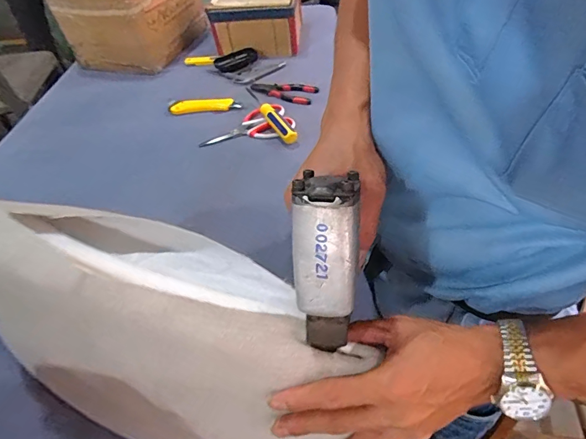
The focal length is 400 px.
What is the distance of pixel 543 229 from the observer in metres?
0.262

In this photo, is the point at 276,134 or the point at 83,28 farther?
the point at 83,28

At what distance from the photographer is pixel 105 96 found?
3.326 ft

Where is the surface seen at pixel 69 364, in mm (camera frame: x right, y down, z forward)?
(-205, 133, 394)

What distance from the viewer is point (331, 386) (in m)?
0.283

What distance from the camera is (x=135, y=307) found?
299 millimetres

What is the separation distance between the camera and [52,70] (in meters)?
1.907

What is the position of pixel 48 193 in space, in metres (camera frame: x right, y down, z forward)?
(-0.488, -0.056, 0.843)

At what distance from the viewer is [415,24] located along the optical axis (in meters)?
0.236

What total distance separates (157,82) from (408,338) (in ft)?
3.095

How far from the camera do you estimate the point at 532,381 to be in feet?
0.859

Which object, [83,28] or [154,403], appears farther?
[83,28]

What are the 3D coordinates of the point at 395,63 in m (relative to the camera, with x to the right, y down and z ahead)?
(0.072, -0.109, 0.267)

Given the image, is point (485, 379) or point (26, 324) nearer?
point (485, 379)

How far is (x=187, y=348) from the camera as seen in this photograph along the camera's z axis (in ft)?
0.986

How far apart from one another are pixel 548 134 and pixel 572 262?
0.436 feet

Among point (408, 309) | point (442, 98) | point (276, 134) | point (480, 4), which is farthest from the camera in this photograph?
point (276, 134)

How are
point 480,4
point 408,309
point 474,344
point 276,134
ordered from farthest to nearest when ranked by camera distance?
point 276,134 > point 408,309 > point 474,344 > point 480,4

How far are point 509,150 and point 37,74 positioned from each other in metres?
2.119

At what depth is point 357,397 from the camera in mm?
273

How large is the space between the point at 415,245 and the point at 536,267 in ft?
0.333

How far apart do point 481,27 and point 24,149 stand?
0.986 metres

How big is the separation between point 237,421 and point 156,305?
0.122 m
